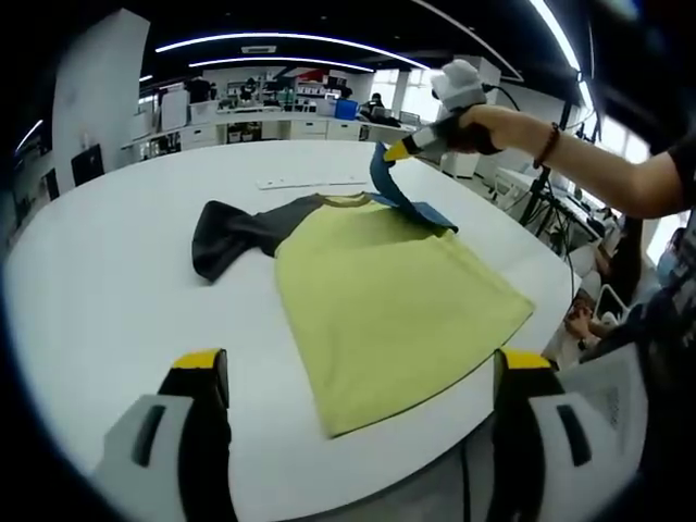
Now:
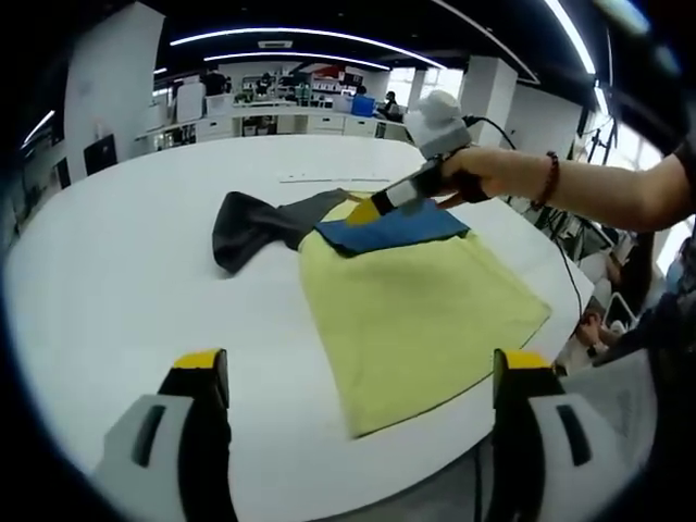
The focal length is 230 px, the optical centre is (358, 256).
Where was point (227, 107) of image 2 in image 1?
[212, 114]
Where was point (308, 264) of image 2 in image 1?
[284, 269]
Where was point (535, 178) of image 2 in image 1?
moved
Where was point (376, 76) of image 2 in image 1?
[360, 78]
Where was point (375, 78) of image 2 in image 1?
[359, 81]
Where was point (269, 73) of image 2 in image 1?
[253, 78]
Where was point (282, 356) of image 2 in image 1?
[259, 359]
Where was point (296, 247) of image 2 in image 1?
[272, 253]
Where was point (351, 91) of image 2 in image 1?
[335, 95]
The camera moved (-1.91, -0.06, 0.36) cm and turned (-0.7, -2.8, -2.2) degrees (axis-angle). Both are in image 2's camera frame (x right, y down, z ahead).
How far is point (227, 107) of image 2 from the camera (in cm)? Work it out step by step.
Same point in image 1: (212, 114)
Lens distortion: too large to triangulate
Depth by eye ≈ 160.2 cm
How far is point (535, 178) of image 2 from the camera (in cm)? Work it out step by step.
Same point in image 1: it moved, so can't triangulate
Depth by eye ≈ 18.8 cm
